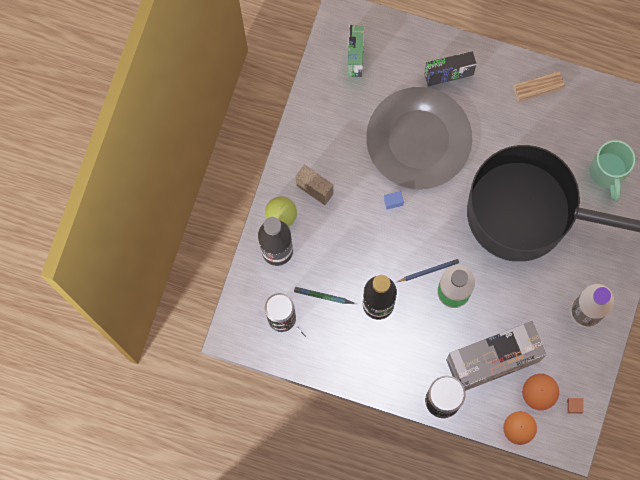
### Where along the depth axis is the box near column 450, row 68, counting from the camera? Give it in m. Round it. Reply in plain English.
The box near column 450, row 68 is at a depth of 3.0 m.

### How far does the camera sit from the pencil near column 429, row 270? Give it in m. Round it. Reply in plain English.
The pencil near column 429, row 270 lies at roughly 3.0 m from the camera.

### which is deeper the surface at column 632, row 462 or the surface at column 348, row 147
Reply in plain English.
Out of the surface at column 632, row 462 and the surface at column 348, row 147, the one further from the camera is the surface at column 632, row 462.

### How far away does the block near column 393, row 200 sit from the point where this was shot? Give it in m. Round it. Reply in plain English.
The block near column 393, row 200 lies at roughly 3.0 m from the camera.

